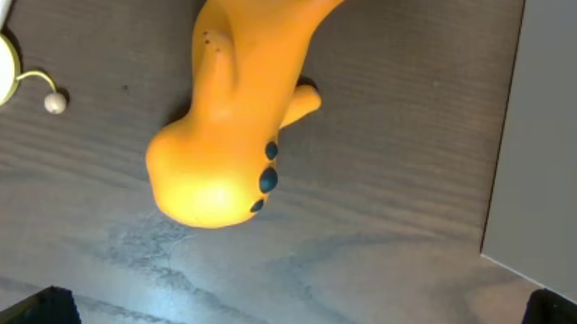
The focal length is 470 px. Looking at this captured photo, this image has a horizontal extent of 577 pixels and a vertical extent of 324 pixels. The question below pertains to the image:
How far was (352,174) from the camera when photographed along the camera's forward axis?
30.1cm

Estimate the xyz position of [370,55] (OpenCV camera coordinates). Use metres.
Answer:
(0.052, -0.068, 0.296)

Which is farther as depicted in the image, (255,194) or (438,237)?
(438,237)

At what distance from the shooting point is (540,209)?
0.832ft

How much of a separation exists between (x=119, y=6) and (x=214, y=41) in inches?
4.10

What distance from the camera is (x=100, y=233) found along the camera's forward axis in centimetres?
28.5

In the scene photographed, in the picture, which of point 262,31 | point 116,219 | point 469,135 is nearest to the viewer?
point 262,31

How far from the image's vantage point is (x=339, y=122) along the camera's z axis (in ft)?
0.975

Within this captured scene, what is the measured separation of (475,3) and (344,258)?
186 mm

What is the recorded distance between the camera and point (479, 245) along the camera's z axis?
1.032 feet

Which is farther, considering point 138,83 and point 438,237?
point 438,237

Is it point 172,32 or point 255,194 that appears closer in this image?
point 255,194

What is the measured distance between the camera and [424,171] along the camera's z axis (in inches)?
12.05

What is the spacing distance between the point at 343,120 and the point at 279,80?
7.8 cm

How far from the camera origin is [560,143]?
0.243 m

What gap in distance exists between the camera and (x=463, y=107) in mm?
306

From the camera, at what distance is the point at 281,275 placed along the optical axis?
11.82 inches

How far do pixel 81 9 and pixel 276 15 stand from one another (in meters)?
0.126

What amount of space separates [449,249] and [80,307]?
0.236m

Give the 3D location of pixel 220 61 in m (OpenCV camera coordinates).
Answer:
(-0.030, -0.045, 0.210)

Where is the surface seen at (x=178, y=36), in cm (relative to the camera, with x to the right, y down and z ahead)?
(-6.6, -7.5, 28.1)

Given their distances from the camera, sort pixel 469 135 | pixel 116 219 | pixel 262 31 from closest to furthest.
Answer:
pixel 262 31 < pixel 116 219 < pixel 469 135

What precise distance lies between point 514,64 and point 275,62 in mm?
176
